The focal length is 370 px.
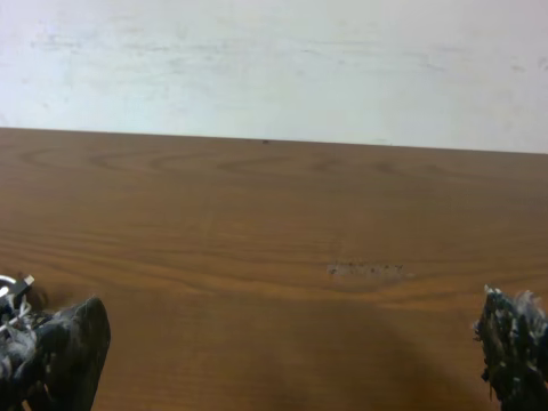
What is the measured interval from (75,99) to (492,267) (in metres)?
0.63

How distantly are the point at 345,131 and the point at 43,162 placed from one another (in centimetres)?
44.7

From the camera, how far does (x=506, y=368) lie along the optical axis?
0.272 ft

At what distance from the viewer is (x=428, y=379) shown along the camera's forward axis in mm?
257

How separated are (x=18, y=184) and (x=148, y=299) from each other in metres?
0.30

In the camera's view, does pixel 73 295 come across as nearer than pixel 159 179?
Yes

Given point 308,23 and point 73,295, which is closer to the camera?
point 73,295

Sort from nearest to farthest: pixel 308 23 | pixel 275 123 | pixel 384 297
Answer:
pixel 384 297
pixel 308 23
pixel 275 123

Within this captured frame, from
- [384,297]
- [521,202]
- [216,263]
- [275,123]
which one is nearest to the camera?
[384,297]

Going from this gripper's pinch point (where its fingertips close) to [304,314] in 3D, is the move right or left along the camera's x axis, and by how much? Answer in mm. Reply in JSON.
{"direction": "right", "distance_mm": 22}

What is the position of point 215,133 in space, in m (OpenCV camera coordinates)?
(-0.094, -0.117, 0.599)

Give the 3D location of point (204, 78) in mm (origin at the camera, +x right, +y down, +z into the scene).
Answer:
(-103, -191, 557)

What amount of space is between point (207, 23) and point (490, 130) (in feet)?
1.46

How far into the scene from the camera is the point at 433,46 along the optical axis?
49.7cm

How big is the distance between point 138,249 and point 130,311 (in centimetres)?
8.2

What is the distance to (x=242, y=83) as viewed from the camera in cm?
55.4

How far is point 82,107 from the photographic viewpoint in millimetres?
610

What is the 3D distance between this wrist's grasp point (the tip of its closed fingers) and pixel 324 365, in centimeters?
19.5

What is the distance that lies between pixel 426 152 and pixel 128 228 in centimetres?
44.0

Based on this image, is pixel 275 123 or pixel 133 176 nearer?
pixel 133 176

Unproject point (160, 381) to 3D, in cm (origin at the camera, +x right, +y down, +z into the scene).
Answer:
(-7.8, 12.2, 25.9)

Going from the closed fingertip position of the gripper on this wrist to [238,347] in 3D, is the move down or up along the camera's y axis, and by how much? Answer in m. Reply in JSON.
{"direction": "down", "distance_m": 0.073}

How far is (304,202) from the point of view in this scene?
17.74 inches

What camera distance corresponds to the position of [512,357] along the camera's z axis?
80 mm

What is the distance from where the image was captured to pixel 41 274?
349 mm

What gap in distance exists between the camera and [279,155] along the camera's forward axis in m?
0.56

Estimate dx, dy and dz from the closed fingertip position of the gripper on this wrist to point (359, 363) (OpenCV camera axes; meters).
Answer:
(0.059, 0.082, 0.174)
